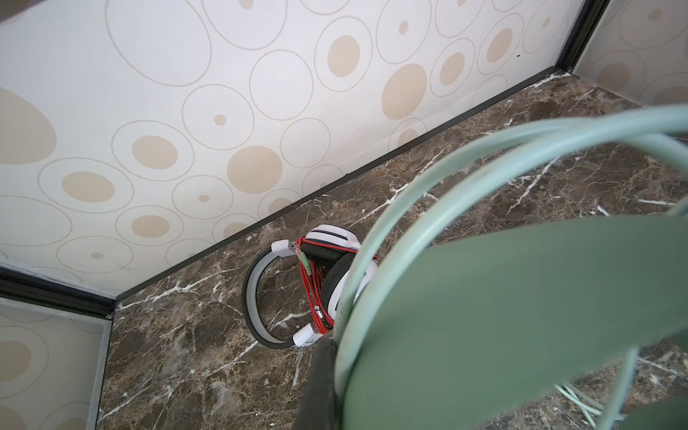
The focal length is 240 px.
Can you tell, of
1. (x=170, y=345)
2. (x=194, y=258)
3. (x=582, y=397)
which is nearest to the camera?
(x=582, y=397)

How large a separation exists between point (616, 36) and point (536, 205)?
1.388 ft

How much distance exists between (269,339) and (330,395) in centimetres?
36.3

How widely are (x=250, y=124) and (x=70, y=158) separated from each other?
24.9 centimetres

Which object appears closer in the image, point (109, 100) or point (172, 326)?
point (109, 100)

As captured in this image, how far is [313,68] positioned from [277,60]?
57mm

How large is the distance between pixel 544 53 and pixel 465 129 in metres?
0.265

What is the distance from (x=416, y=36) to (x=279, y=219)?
0.413 meters

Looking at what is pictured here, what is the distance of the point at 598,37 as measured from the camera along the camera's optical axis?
526mm

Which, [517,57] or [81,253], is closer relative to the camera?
[81,253]

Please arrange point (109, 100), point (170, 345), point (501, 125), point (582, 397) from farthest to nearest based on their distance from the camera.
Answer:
point (501, 125) → point (170, 345) → point (109, 100) → point (582, 397)

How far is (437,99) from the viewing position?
0.536m

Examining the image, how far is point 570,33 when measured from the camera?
543mm

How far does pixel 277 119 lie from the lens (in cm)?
42.4

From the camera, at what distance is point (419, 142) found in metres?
0.555

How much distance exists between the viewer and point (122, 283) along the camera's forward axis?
1.724 feet

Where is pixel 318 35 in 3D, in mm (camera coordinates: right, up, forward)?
(-34, 251, 360)

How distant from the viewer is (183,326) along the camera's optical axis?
44.6 centimetres

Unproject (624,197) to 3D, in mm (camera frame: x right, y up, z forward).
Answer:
(448, 26, 380)

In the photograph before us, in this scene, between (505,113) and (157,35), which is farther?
(505,113)

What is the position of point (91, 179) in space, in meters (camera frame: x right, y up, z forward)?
(-0.383, 0.051, 0.368)

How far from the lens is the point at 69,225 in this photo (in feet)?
1.312

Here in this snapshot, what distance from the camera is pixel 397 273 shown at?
0.061m
